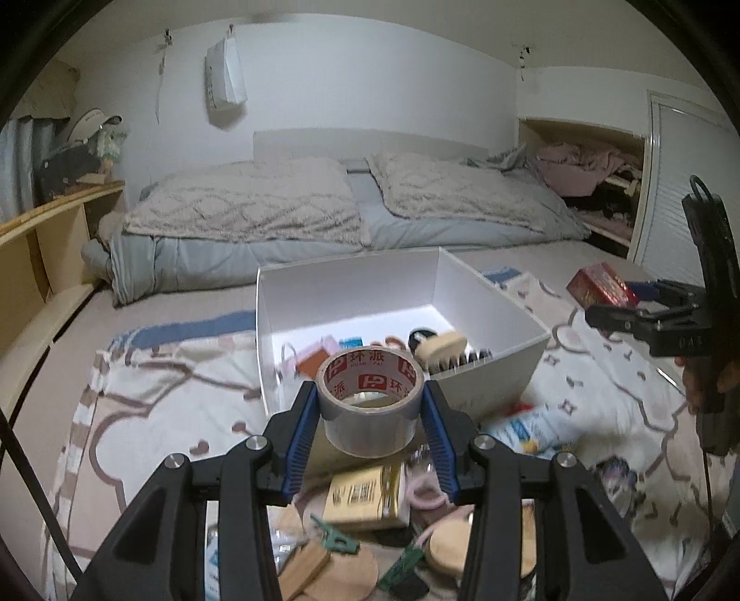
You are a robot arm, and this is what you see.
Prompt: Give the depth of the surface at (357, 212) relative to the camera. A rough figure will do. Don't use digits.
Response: thirty-one inches

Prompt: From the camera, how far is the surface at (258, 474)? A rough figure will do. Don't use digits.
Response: three inches

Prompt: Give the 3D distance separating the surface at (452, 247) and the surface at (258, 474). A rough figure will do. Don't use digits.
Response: thirty-five inches

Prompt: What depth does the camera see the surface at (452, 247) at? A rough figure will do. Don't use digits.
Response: thirty-four inches

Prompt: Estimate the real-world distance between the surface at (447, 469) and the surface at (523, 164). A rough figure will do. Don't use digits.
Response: sixty-six inches

